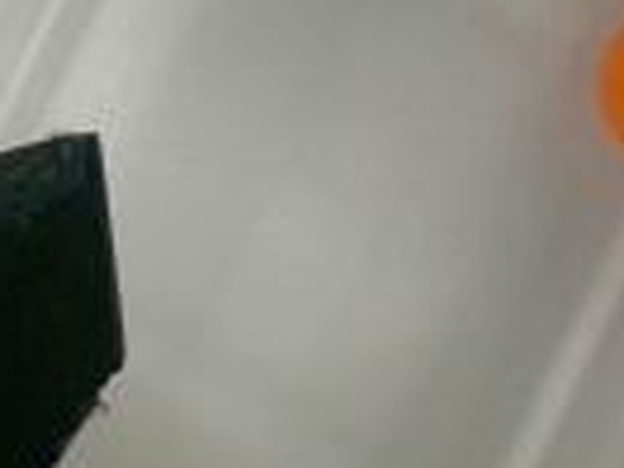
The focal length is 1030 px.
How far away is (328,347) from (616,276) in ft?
0.28

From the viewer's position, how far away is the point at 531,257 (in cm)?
27.9

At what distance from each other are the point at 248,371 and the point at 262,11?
0.339ft

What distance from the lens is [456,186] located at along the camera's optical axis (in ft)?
0.94

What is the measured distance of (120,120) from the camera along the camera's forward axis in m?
0.32

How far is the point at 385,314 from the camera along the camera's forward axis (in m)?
0.29

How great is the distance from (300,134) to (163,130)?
4.3 cm

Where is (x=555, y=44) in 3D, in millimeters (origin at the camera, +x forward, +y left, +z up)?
(272, -66, 51)

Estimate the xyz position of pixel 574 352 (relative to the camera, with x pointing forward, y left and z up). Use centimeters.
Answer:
(27.7, -7.1, -3.2)

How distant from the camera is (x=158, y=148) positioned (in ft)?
1.04

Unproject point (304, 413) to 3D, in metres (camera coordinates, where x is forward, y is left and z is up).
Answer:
(0.304, 0.000, -0.050)

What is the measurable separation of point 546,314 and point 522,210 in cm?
2.9

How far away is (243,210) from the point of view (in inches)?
12.15

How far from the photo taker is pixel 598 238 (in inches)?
10.69

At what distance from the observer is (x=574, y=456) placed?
0.918 ft

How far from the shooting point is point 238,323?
311 millimetres

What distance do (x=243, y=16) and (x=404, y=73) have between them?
0.05 metres

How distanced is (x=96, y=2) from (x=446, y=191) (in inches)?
4.78
